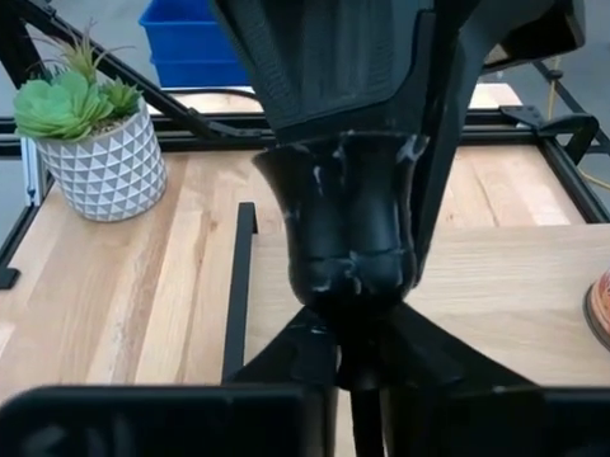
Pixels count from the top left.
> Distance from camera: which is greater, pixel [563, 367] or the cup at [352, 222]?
pixel [563, 367]
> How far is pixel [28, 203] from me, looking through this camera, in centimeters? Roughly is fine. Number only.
55
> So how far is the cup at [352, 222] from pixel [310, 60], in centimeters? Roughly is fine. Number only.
3
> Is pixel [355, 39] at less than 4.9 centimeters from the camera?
Nope.
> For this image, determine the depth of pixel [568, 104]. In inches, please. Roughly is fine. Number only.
88
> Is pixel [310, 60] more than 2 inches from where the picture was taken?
Yep.
